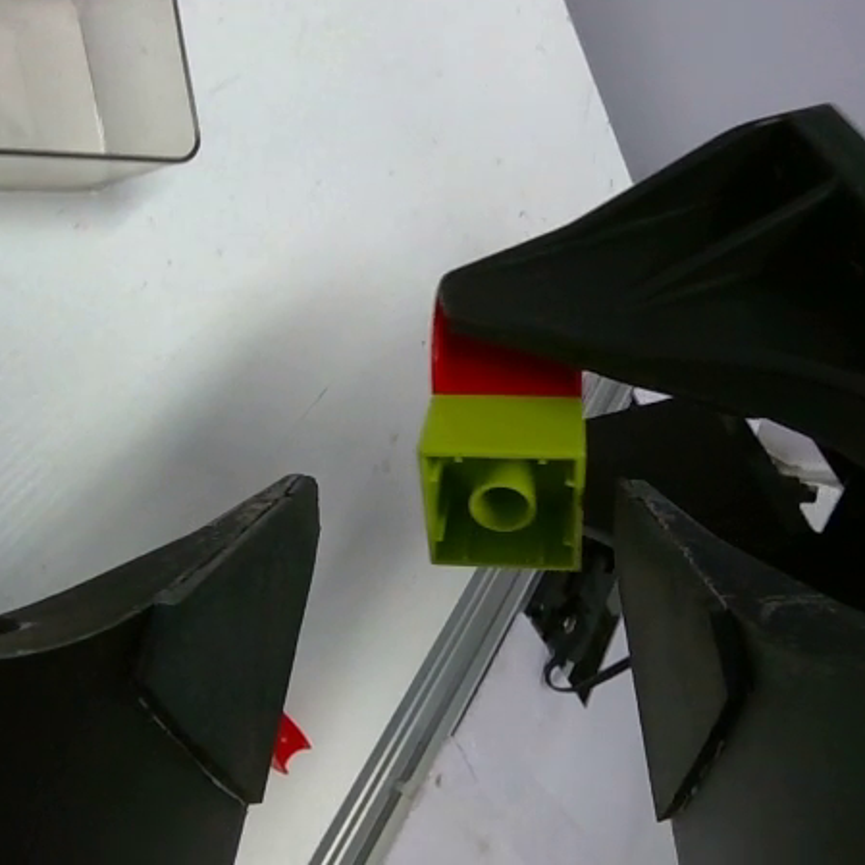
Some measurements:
Is the lime green brick more than 0.8 inches wide, edge to edge? (yes/no)
yes
